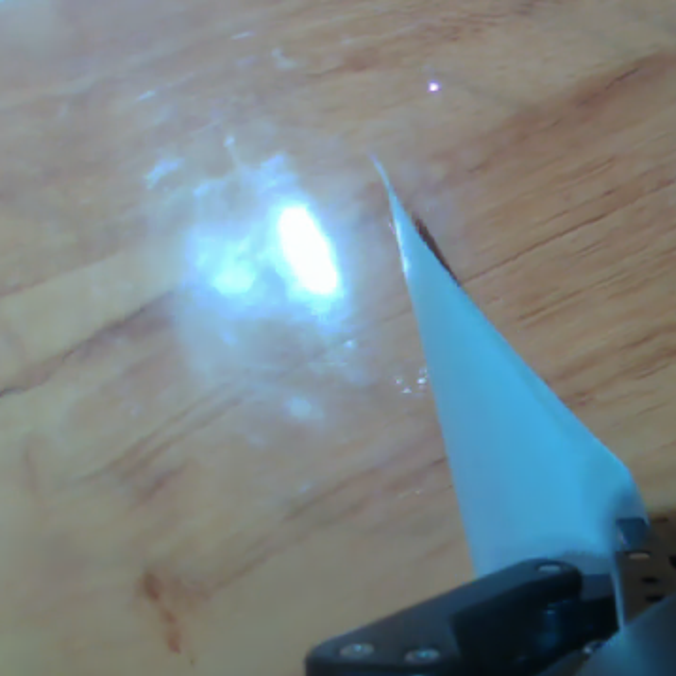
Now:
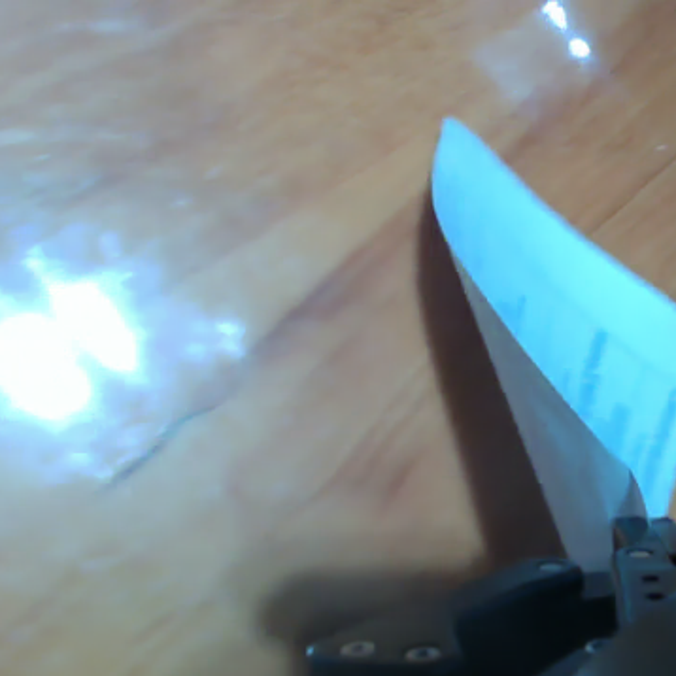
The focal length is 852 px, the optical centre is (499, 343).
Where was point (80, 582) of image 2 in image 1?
out of view
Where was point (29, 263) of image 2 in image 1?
out of view
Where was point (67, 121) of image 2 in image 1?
out of view
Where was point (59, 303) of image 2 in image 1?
out of view
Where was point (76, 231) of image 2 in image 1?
out of view
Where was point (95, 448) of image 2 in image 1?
out of view
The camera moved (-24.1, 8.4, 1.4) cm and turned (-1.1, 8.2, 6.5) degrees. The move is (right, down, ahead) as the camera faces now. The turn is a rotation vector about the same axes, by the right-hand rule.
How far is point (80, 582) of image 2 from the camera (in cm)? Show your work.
Match in image 1: out of view, so can't triangulate
Estimated depth ≈ 36.9 cm
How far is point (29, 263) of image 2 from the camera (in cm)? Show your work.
Match in image 1: out of view, so can't triangulate
Estimated depth ≈ 37.6 cm
